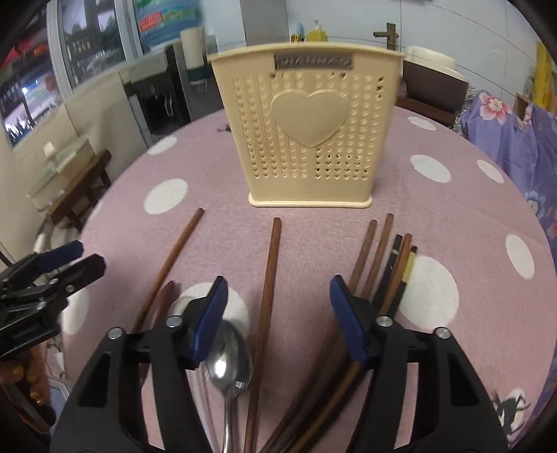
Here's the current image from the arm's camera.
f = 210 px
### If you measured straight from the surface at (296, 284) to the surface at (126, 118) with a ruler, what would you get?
107.4 centimeters

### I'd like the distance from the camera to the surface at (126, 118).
72.6 centimeters

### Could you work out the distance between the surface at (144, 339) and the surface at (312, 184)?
18.1 centimeters

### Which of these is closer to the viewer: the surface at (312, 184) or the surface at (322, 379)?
the surface at (322, 379)

